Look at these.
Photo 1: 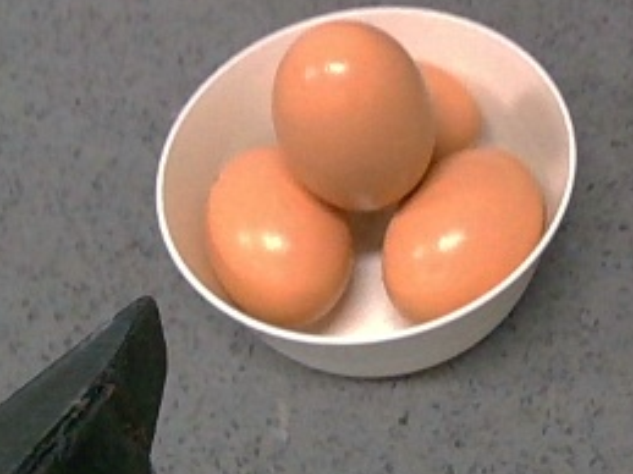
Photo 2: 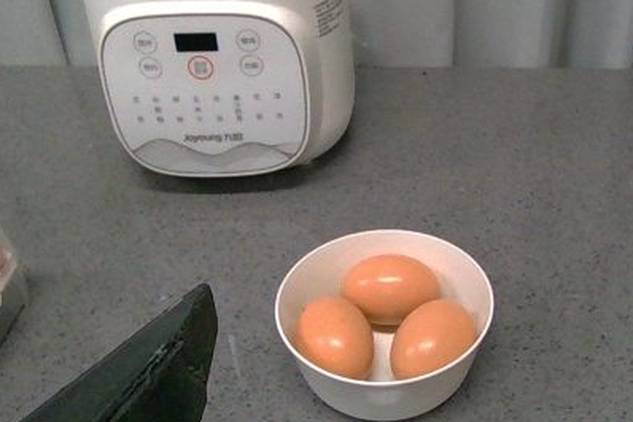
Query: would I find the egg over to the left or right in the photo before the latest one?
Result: Right
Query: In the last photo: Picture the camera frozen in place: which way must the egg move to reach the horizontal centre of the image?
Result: Left
